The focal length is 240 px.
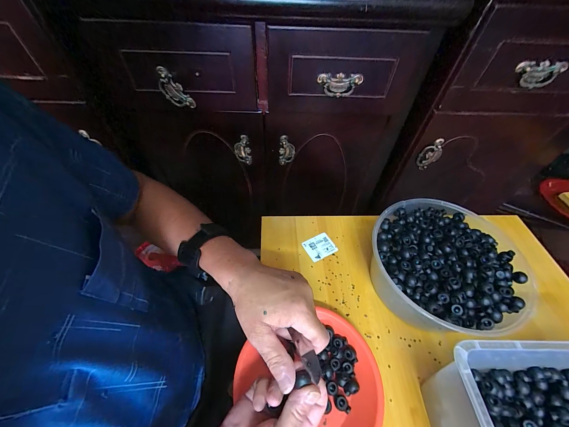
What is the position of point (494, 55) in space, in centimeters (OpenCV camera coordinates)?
(36.0, -27.0, 40.8)

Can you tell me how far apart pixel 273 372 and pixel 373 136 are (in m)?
0.541

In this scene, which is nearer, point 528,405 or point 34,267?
point 34,267

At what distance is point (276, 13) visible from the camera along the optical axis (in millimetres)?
396

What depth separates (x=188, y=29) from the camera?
401 millimetres

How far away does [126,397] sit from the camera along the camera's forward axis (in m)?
0.236

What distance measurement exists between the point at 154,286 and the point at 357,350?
302 millimetres

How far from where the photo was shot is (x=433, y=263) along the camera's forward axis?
37.1 cm

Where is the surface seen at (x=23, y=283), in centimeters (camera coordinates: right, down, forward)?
(-18.3, 4.9, 16.8)

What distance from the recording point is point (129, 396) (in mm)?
240

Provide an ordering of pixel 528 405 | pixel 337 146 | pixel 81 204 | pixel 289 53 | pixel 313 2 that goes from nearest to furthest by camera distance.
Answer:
pixel 81 204
pixel 528 405
pixel 313 2
pixel 289 53
pixel 337 146

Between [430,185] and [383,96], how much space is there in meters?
0.292

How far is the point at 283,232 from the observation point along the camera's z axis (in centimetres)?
51.0

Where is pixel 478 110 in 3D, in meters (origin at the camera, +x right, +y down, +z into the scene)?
(0.390, -0.206, 0.480)

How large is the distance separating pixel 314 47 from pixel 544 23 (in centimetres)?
35.4

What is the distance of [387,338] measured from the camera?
0.383 meters

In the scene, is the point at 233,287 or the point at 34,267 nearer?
the point at 34,267

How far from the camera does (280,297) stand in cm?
26.2

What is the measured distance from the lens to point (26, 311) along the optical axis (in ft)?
0.549

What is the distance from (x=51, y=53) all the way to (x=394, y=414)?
30.92 inches

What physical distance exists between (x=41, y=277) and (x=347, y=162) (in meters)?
0.627

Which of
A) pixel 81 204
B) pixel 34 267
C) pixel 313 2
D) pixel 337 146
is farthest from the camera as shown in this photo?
pixel 337 146

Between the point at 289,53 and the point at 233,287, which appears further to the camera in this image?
the point at 289,53
